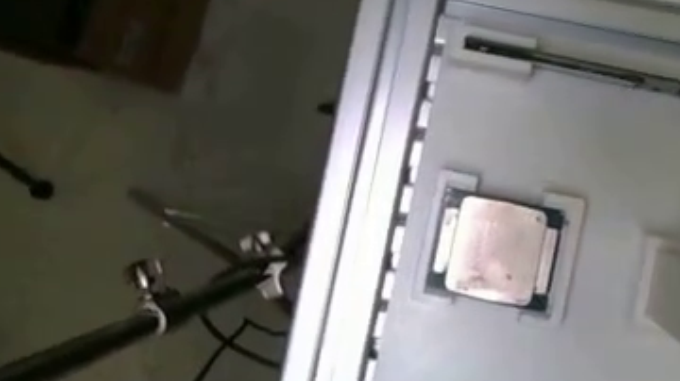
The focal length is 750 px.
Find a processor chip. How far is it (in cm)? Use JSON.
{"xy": [497, 246], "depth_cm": 31.7}
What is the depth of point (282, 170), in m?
1.190
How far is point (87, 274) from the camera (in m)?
1.209
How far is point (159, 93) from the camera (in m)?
1.222
